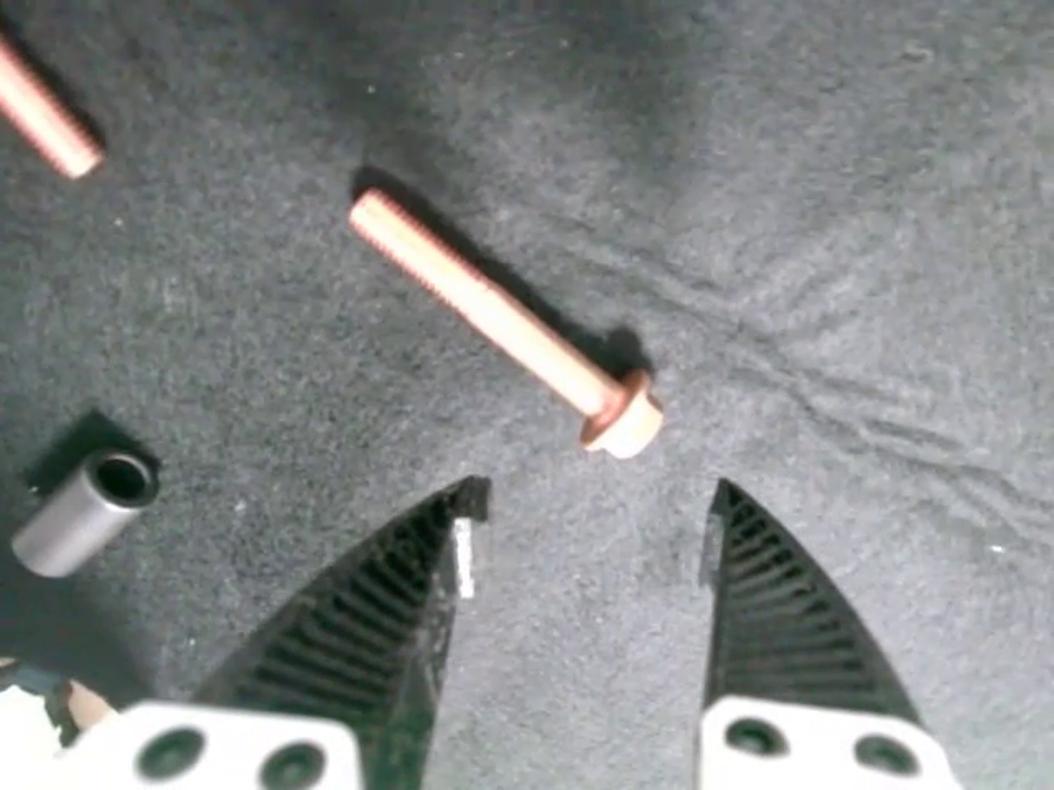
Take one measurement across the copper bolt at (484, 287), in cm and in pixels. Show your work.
True span: about 7.9 cm
Edges: (380, 189), (649, 442)
Span in pixels = sqrt((649 - 380)^2 + (442 - 189)^2) = 369 px
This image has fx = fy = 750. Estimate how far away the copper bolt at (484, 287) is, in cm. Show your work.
Depth = focal length * true span / span in pixels = 750 * 7.9 / 369 = 16.1 cm
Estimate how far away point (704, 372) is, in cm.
17.0
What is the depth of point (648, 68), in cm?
13.9
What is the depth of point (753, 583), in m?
0.102
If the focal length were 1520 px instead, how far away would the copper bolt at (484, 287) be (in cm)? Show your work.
Depth = focal length * true span / span in pixels = 1520 * 7.9 / 369 = 32.5 cm
